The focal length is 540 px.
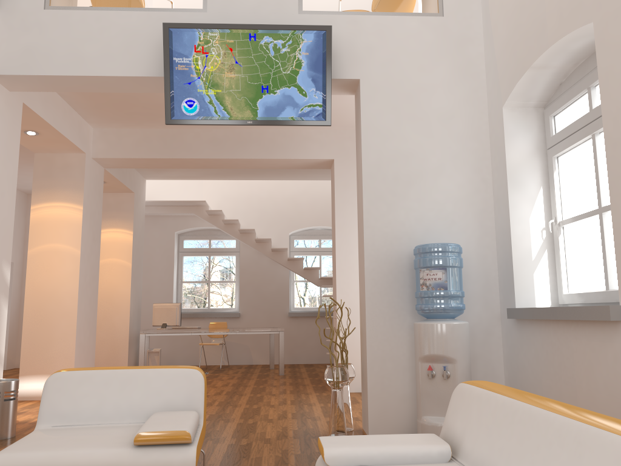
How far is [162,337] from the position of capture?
34.4 feet

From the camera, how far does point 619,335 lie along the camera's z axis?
2867mm

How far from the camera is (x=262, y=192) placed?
11.0m

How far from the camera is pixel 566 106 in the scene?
161 inches

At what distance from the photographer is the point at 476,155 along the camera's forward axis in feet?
15.2

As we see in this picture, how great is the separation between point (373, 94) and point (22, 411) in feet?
15.5

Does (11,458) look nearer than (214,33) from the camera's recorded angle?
Yes

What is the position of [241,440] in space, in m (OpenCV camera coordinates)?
(-0.54, 1.61, 4.18)

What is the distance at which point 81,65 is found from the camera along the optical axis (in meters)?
4.59

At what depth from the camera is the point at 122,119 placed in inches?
264

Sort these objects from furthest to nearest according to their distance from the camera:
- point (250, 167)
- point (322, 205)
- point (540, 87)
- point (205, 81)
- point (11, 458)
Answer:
point (322, 205) > point (250, 167) > point (205, 81) > point (540, 87) > point (11, 458)

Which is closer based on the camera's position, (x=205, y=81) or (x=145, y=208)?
(x=205, y=81)

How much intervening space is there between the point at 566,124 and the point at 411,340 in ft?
7.12

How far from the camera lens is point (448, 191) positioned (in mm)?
4580

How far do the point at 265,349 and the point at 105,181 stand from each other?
4491 mm

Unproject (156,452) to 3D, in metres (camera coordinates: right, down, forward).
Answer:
(-0.72, 1.03, 2.52)

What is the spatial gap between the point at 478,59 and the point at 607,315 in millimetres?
2761

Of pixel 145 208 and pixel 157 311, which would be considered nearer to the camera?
pixel 157 311

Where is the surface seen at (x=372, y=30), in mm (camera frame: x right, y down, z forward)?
(551, -1794, 4769)

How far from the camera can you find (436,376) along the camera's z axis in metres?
3.97

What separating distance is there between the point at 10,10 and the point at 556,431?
5145 millimetres

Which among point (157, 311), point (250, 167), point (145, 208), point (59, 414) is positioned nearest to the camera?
point (59, 414)

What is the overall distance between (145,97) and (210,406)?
348 cm
